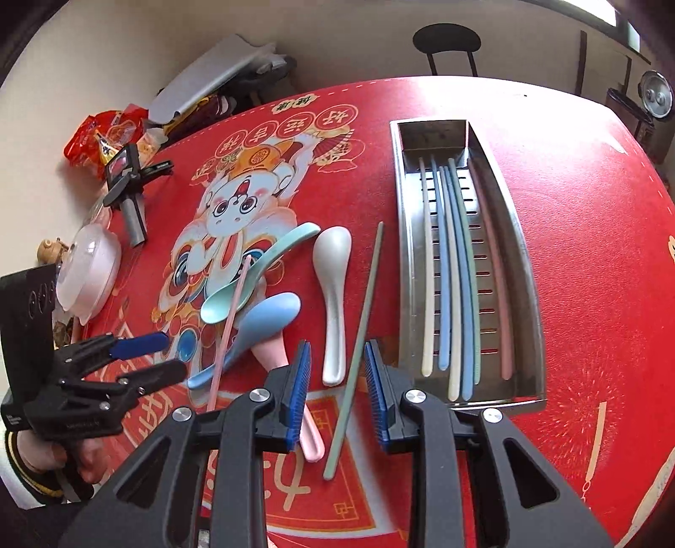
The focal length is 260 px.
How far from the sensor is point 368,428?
17.1cm

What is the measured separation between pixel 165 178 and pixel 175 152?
13.3 cm

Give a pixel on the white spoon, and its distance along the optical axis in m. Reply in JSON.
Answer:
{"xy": [333, 286], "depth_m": 0.218}

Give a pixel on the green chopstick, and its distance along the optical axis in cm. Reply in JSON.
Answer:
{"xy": [358, 337], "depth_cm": 20.0}

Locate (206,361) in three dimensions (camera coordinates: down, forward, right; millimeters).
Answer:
(84, 239, -135)

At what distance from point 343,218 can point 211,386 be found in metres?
0.216

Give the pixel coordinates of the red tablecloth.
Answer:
(591, 261)

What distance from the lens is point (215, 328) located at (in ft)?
0.828

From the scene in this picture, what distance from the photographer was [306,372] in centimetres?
10.3

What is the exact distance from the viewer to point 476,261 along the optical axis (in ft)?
0.647

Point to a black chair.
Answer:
(446, 42)

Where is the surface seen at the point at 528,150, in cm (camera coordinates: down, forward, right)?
(-16.3, 22.7, 24.0)

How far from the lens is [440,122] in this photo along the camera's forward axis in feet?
0.763

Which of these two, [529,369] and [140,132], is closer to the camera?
[529,369]

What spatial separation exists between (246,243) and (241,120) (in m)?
0.380

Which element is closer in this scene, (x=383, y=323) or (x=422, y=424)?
(x=422, y=424)

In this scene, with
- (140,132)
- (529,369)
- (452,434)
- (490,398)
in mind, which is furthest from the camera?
(140,132)

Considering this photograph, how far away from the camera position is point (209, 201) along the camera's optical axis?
14.14 inches

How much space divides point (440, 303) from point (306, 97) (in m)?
0.476

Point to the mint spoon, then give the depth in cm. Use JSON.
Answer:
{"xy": [253, 274], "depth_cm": 24.5}

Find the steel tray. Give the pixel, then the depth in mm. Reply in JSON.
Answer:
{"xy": [523, 261], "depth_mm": 146}

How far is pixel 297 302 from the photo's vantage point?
212 mm

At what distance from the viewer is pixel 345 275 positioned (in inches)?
9.11
